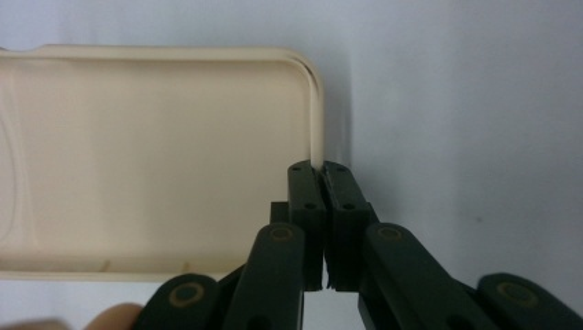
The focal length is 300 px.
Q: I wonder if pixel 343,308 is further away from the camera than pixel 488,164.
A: Yes
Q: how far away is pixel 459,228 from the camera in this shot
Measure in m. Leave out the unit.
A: 0.107
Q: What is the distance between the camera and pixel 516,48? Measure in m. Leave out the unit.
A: 0.094
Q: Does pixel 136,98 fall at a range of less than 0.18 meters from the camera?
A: Yes
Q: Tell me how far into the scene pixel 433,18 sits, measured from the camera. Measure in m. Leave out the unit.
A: 0.100
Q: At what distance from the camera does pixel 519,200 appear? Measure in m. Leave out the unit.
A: 0.099
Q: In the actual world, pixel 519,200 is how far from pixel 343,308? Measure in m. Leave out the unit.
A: 0.078
